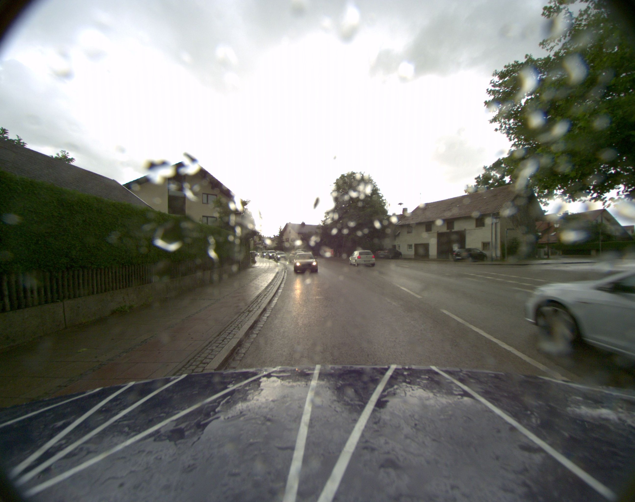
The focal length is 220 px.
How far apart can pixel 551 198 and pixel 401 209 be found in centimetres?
2892

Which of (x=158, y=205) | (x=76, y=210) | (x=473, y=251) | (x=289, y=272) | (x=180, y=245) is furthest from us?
(x=158, y=205)

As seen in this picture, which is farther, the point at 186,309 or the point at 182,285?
the point at 182,285

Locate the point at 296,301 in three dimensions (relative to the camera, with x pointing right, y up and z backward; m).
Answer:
(-0.77, -1.62, -7.59)

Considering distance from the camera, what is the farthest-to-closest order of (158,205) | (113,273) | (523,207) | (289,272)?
(523,207) → (158,205) → (289,272) → (113,273)

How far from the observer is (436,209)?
32.7 metres

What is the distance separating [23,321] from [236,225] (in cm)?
1318

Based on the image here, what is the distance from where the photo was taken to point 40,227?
365 centimetres

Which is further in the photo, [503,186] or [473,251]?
[503,186]

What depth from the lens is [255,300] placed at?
716 centimetres

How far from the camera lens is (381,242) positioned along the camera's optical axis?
121 ft

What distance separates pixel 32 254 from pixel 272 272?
502 inches

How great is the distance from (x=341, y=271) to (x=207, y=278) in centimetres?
965

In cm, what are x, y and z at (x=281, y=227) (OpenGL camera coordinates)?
(-1214, 842, -7322)

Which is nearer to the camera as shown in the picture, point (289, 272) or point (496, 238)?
point (289, 272)

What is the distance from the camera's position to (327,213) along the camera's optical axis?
135ft

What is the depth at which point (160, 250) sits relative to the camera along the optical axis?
6.63 m

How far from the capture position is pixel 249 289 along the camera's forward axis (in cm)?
912

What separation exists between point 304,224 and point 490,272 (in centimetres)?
6457

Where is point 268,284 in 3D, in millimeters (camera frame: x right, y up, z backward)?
(-2340, -1456, -10334)

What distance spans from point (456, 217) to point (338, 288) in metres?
24.2

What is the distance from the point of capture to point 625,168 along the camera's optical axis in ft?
29.8

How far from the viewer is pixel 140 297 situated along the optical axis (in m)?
5.83
